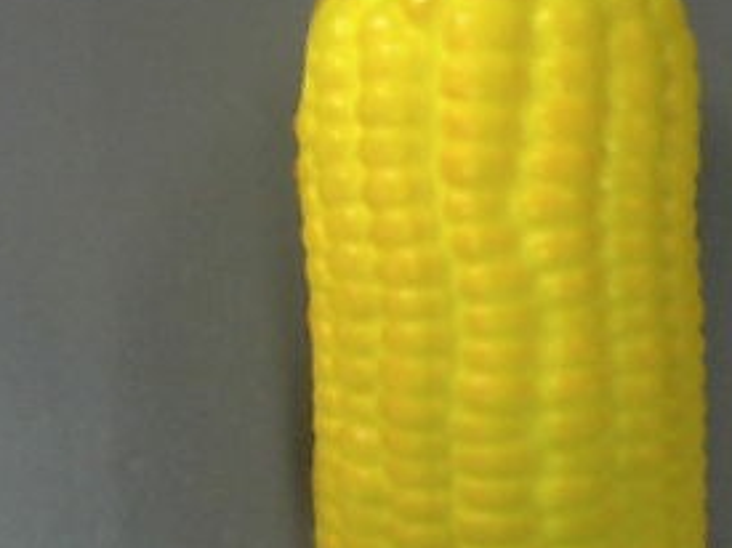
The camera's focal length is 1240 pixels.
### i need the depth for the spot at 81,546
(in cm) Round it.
18 centimeters

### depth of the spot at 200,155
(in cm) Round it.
18 centimeters

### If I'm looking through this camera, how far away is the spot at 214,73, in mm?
174 millimeters

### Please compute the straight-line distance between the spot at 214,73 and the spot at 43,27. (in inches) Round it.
1 inch

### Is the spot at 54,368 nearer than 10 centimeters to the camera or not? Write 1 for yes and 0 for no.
0

